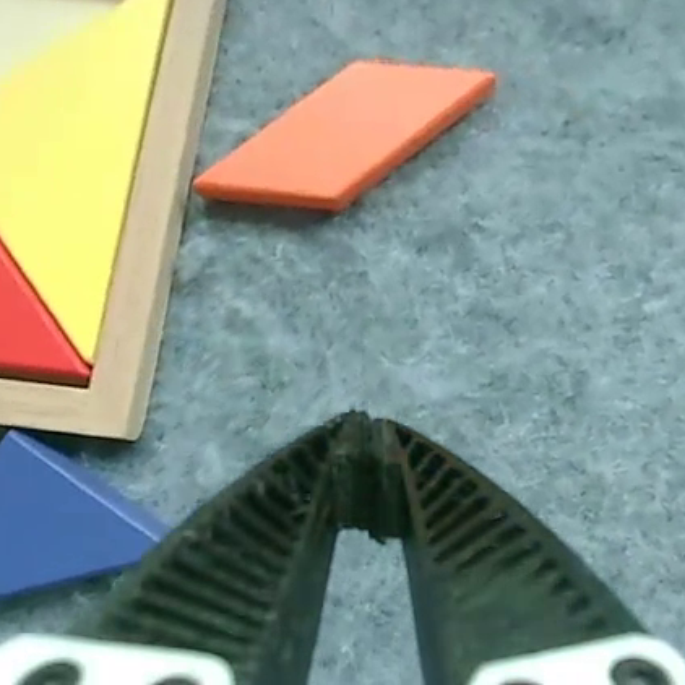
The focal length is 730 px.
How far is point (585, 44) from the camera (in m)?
0.183
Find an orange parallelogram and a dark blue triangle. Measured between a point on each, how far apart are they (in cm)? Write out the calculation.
Orange parallelogram: at (346, 133), depth ≈ 16.9 cm
Dark blue triangle: at (21, 526), depth ≈ 15.3 cm
Gap in the image plane ≈ 10.8 cm
Depth gap = 16.9 - 15.3 = 1.6 cm
Straight-line distance = √(gap in the image plane² + depth gap²) = √(10.8² + 1.6²) = 10.9 cm
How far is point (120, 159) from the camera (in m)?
0.169
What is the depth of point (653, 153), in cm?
17.6
